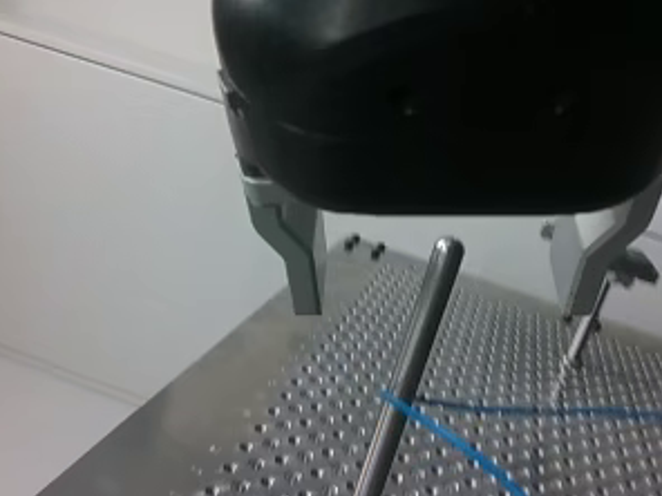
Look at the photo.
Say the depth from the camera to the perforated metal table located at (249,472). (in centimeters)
34.2
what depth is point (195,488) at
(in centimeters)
32.3
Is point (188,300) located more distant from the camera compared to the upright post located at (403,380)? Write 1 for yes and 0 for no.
1
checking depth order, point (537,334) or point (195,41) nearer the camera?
point (537,334)
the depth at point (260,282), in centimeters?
135.0
